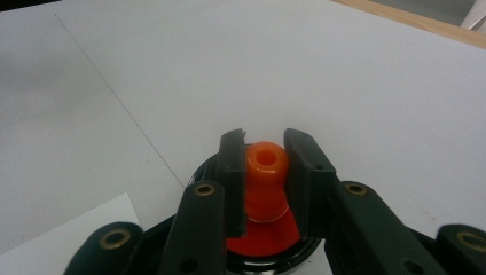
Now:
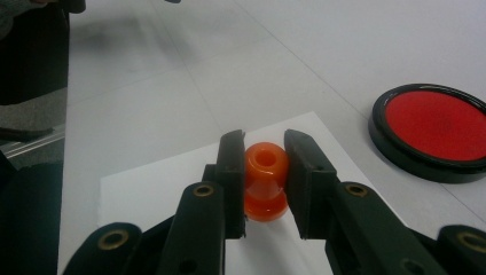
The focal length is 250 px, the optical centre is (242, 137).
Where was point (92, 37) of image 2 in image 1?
out of view
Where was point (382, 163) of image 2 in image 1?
hidden
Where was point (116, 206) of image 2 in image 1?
out of view
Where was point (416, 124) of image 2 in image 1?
hidden
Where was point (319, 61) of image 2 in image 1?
[153, 116]
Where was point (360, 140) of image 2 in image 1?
hidden
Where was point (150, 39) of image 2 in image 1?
out of view
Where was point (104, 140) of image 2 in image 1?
out of view
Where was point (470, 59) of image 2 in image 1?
[308, 100]
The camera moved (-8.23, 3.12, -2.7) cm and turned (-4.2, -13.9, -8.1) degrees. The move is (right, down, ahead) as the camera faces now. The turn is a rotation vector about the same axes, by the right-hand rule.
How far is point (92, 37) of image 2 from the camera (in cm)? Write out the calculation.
In image 1: out of view, so can't triangulate
Depth ~ 28.6 cm
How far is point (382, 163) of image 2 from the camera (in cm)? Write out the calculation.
In image 1: hidden, so can't triangulate
Depth ~ 14.6 cm
